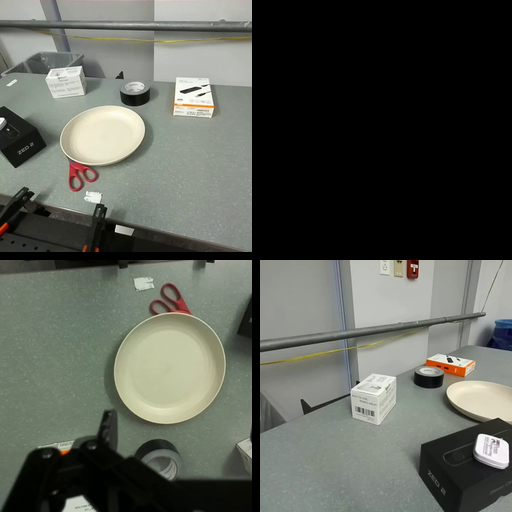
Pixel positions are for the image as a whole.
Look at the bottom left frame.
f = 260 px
The spot at (131, 440) — depth? No need to be exact. Answer: ~25 in
please estimate depth for the tape located at (156, 445)
No need to be exact. Answer: ~24 in
Distance of the plate located at (170, 368) from camera < 50 in? True or false? Answer: True
Estimate how far from the lens the spot at (36, 499) is. No need to be exact. Answer: ~3 in
How far away does the spot at (93, 337) sit from the point where this was shot? No need to be exact. Answer: ~22 in
